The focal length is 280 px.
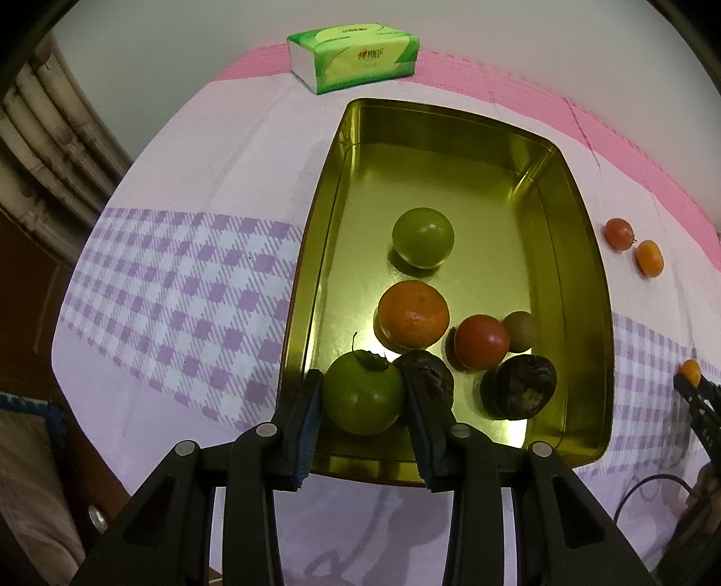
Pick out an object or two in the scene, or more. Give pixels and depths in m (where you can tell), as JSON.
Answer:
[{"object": "dark wrinkled fruit", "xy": [427, 373]}, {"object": "gold tin", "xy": [600, 324]}, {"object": "green tomato", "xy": [362, 393], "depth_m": 0.099}, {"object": "small brownish fruit", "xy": [520, 331], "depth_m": 0.141}]

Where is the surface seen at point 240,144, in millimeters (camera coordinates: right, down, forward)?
(-115, -153, 215)

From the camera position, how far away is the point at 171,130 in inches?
9.28

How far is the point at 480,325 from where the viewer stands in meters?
0.134

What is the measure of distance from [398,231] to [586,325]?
0.449 feet

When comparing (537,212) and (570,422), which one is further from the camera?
(537,212)

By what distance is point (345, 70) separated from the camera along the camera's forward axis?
222 mm

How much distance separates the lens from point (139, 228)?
0.188 m

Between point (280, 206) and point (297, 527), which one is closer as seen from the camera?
point (297, 527)

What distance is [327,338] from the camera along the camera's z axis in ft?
0.522

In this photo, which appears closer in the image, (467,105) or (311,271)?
(311,271)

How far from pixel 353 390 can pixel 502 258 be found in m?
0.143

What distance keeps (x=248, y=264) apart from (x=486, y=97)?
34.2cm

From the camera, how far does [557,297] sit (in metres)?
0.167

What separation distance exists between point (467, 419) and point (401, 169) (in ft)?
0.606

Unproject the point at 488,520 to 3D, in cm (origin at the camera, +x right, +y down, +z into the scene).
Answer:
(2.8, 4.7, 4.2)

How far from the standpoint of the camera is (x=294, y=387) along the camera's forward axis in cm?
11.6

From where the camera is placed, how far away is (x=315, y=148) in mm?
209
